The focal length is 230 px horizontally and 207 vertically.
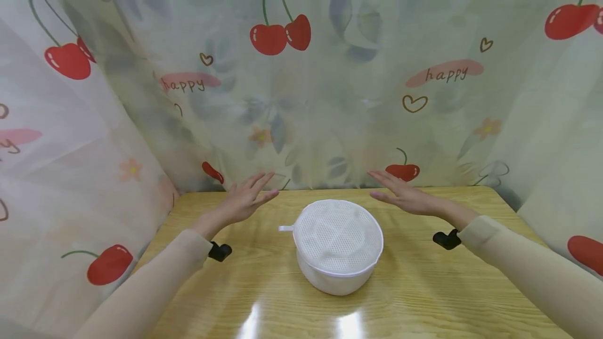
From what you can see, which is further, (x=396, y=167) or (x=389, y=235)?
(x=396, y=167)

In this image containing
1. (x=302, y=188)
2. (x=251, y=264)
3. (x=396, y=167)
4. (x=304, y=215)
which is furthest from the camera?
(x=302, y=188)

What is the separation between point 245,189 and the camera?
52.6 cm

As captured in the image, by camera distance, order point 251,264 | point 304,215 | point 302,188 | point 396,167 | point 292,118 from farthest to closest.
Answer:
point 302,188, point 396,167, point 292,118, point 251,264, point 304,215

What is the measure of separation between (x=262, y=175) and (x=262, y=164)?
155mm

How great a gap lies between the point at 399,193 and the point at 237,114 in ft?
1.457

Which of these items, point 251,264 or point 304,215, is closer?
point 304,215

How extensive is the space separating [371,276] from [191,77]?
65.4cm

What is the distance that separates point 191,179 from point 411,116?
0.697 m

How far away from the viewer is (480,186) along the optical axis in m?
0.739

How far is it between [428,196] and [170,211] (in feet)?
2.340

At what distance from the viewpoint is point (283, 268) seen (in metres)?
0.558

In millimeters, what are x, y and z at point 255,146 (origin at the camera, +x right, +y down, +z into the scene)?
(-129, -74, 673)

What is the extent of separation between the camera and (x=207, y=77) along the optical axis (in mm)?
548

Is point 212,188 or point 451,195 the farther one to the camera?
point 212,188

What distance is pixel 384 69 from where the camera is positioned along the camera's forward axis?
52.0 cm

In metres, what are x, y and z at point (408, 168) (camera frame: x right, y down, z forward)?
(0.324, -0.003, 0.707)

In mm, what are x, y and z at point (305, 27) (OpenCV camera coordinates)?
(9, -318, 473)

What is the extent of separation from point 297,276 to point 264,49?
0.574 meters

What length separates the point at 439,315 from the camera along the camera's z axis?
0.453 m

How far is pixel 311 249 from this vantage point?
1.453ft

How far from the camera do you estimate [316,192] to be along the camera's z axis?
76.2 centimetres

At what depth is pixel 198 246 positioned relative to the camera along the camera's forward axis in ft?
1.276
